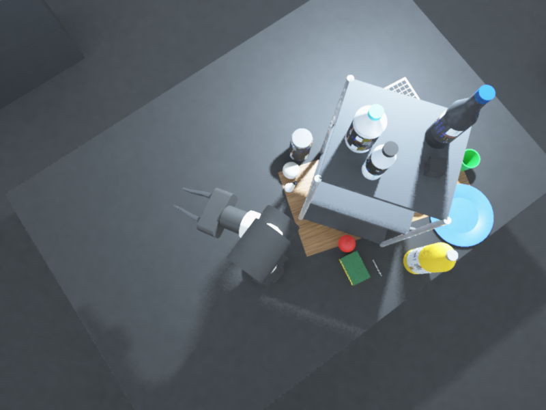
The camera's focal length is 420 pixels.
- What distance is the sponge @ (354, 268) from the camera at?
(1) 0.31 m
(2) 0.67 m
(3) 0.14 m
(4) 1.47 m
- 4
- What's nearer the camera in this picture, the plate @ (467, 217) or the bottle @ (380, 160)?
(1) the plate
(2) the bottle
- 2
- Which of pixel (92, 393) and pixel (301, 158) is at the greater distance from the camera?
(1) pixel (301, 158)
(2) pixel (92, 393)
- 2
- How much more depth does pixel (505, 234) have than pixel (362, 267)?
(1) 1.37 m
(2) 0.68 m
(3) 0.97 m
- 3
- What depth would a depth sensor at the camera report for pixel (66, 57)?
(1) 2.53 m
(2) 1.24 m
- 1
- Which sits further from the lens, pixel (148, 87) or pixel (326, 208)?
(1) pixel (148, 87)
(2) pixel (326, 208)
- 1
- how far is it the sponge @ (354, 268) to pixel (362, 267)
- 0.03 m
